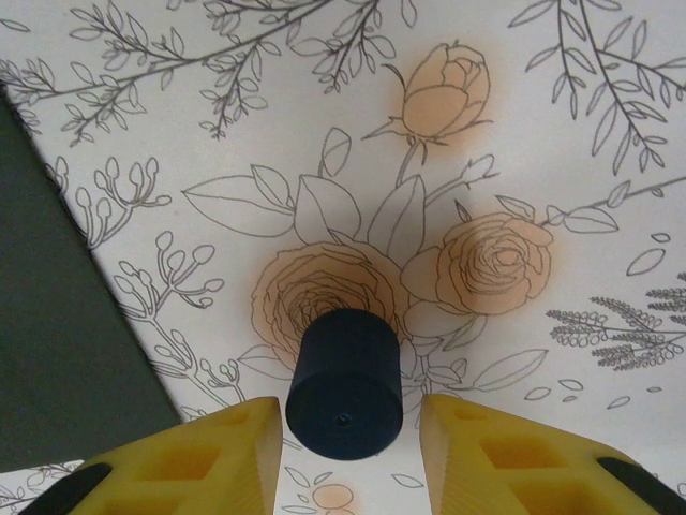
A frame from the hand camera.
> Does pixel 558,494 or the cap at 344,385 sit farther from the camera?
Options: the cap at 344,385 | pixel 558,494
the cap at 344,385
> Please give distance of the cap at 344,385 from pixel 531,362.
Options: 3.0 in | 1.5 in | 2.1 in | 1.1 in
2.1 in
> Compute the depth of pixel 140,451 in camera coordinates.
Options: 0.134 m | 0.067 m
0.067 m
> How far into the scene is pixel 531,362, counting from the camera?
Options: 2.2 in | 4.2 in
4.2 in
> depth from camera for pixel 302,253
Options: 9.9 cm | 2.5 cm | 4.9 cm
9.9 cm
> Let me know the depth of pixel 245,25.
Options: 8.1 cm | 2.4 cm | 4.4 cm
8.1 cm
